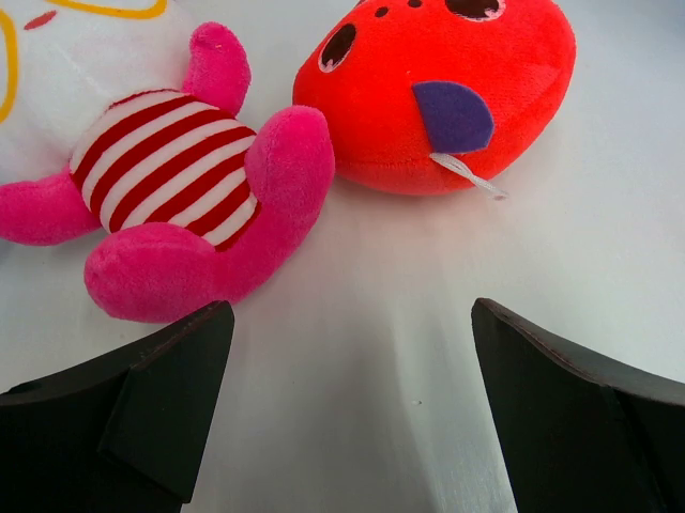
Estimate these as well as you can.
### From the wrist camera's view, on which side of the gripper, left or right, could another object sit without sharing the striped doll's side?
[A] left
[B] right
[B] right

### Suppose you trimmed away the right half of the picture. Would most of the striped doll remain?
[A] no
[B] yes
[B] yes

